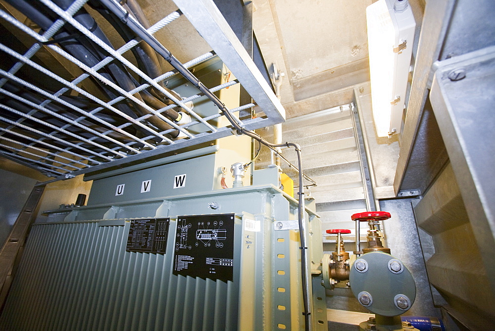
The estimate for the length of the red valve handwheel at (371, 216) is 0.180 meters.
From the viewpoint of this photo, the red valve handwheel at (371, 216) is 1.186 meters away.
